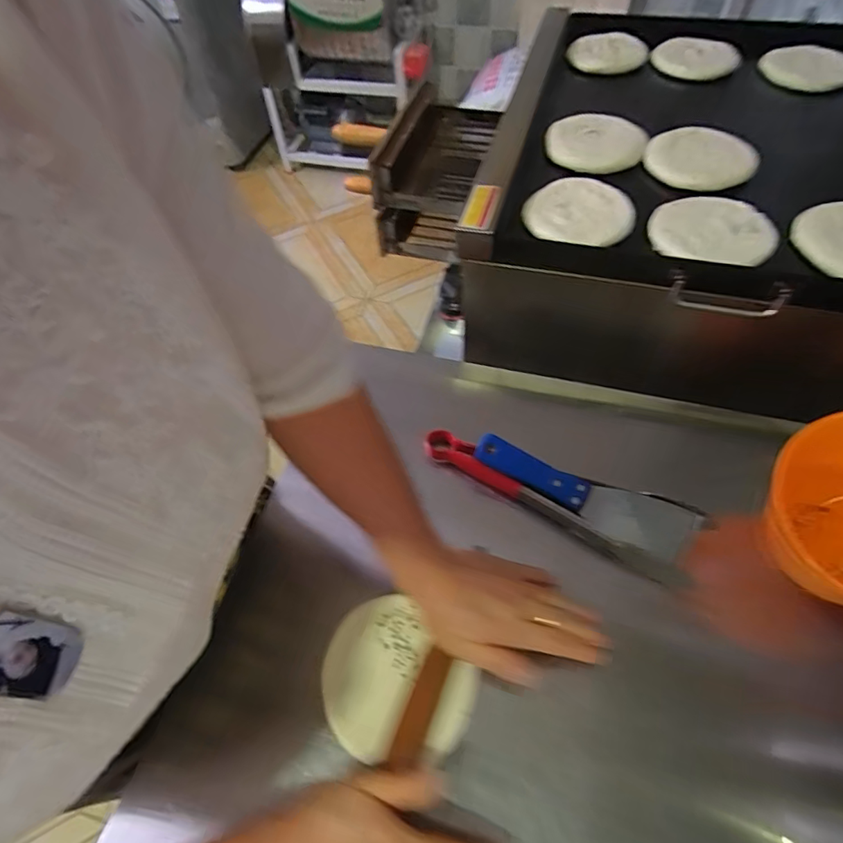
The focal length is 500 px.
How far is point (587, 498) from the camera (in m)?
0.481
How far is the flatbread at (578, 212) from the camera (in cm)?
60.3
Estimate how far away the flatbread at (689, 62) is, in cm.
81.8
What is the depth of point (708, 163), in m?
0.637
